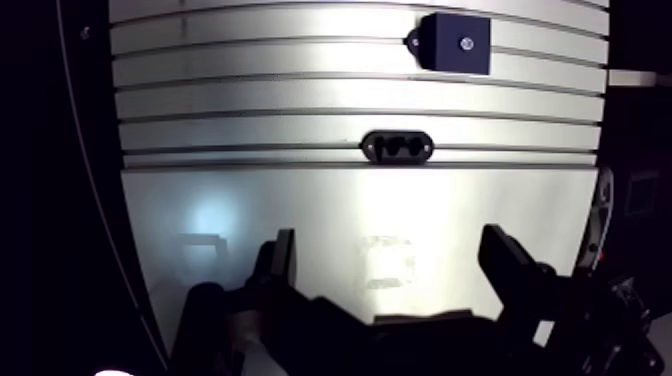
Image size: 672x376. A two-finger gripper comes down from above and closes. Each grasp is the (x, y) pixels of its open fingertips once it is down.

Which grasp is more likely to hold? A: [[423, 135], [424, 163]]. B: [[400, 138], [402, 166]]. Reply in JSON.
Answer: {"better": "B", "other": "slips"}

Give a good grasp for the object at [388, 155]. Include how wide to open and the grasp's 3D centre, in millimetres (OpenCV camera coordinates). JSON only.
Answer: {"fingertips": [[399, 136], [401, 168]], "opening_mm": 47, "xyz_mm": [111, -55, 532]}

